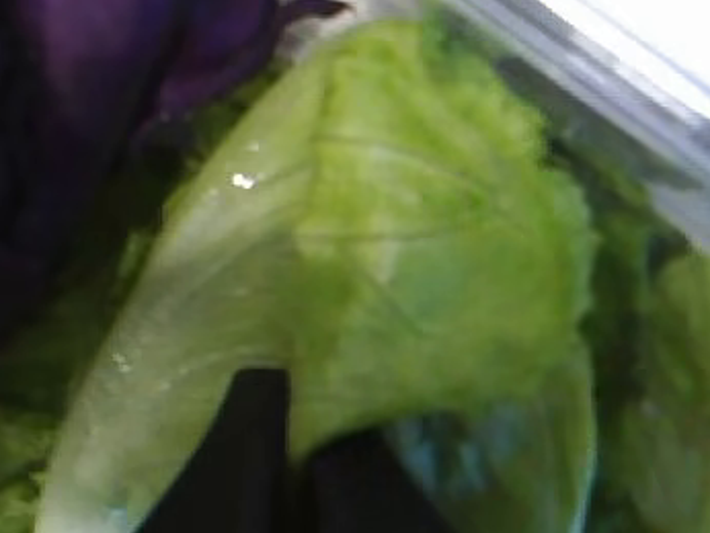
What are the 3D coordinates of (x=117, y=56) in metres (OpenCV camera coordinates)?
(-0.024, -0.021, 0.099)

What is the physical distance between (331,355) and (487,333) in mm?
16

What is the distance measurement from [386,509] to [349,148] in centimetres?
3.5

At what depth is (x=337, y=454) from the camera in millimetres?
98

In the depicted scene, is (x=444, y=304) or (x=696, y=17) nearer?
(x=444, y=304)

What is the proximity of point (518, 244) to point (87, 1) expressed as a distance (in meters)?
0.05

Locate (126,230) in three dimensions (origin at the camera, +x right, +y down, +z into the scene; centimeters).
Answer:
(-2.7, -0.4, 11.8)

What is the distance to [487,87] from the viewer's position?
0.11m

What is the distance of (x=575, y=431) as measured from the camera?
110 millimetres

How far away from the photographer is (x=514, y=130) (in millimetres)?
107

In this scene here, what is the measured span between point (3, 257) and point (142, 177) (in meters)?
0.02

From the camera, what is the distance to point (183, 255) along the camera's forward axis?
0.11 m

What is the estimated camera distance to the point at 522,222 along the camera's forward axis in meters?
0.10

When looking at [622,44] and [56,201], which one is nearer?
[56,201]

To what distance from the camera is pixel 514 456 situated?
0.11m

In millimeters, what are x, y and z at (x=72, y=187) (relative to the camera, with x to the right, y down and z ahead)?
(-29, -8, 103)

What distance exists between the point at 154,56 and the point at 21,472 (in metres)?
0.06

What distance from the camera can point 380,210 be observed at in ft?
0.33

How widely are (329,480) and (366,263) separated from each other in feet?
0.07

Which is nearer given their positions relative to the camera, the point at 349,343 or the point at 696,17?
the point at 349,343

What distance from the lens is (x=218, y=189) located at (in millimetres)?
105
